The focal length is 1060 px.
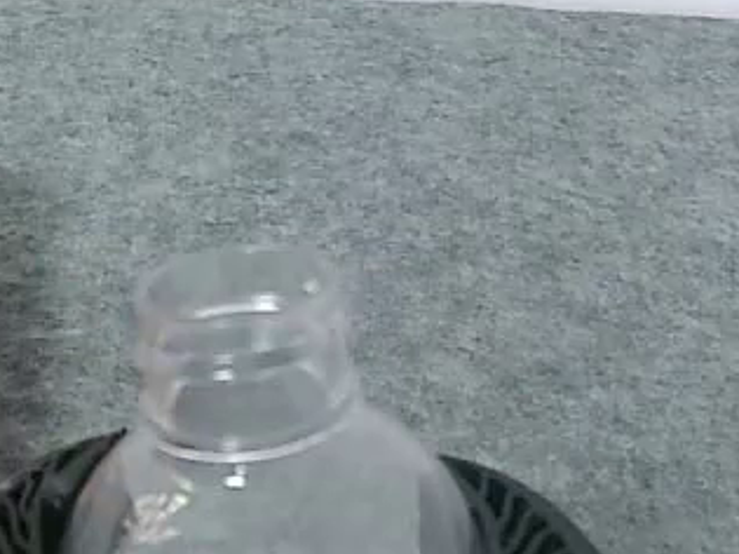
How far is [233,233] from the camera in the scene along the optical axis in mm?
317

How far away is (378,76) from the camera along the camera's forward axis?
367mm

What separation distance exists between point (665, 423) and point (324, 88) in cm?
15.7

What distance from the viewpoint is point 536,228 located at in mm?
326

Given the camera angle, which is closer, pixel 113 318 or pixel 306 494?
pixel 306 494

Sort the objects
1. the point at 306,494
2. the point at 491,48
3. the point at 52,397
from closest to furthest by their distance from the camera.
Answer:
the point at 306,494, the point at 52,397, the point at 491,48

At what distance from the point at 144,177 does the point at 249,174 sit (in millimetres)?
33

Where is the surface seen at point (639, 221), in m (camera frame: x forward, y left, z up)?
(0.330, -0.081, 0.017)

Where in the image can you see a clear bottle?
(240, 510)

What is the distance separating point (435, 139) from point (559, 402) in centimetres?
10.3

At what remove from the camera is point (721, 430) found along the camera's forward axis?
28.5cm

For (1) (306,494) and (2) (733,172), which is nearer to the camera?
(1) (306,494)

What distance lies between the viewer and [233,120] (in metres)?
0.348

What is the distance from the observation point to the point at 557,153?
1.140 ft

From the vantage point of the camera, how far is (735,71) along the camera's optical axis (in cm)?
37.8

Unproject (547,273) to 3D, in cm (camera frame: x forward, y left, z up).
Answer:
(31.5, -5.2, 0.1)

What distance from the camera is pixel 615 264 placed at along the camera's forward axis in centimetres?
31.9

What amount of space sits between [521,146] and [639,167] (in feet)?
0.121
